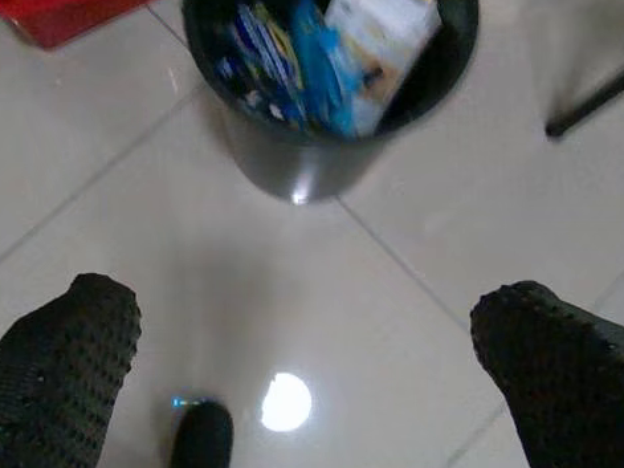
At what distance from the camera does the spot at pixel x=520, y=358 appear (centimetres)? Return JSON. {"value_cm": 8.9}
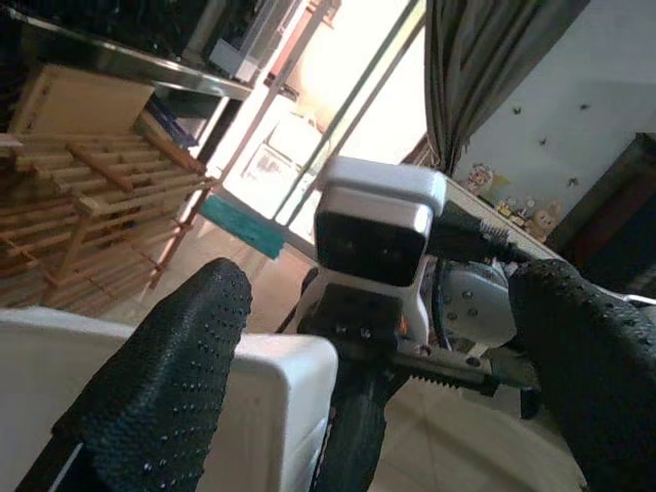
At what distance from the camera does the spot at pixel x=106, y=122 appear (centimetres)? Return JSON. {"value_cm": 102.4}
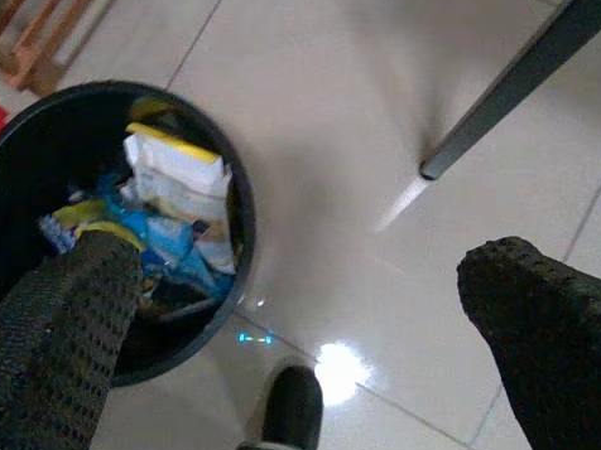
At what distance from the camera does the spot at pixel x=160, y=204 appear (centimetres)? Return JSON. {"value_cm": 46.8}
